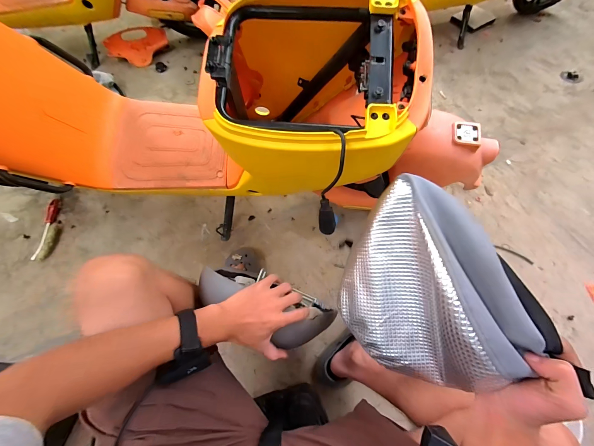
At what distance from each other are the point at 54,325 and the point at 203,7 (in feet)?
4.177

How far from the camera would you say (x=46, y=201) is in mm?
892

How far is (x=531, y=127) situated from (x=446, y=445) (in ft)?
4.244

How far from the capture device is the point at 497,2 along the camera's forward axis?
4.693 ft

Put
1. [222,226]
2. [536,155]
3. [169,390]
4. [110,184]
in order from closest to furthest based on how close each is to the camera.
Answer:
[169,390] → [110,184] → [222,226] → [536,155]

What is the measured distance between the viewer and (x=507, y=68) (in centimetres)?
123.6

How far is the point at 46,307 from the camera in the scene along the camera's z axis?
2.487 ft

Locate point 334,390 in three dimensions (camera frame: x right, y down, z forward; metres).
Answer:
(0.098, 0.439, 0.678)

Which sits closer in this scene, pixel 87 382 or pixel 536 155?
pixel 87 382

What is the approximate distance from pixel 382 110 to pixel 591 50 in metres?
1.769

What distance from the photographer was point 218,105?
1.299ft

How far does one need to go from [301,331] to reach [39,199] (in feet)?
3.432

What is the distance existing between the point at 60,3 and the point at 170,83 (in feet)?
1.530

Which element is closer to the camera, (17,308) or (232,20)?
(232,20)

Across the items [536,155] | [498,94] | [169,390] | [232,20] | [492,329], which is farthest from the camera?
[498,94]

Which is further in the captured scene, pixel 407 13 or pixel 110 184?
pixel 110 184

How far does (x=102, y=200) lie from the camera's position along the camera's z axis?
0.904 meters

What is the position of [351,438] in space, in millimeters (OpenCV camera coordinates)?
(80, 316, 379)

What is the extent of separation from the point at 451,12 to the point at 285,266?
5.431 ft

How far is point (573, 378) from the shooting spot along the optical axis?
0.231 m

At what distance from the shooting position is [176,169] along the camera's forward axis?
713 millimetres

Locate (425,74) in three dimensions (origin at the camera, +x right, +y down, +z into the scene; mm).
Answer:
(185, -213, 373)

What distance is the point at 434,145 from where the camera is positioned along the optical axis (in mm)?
557
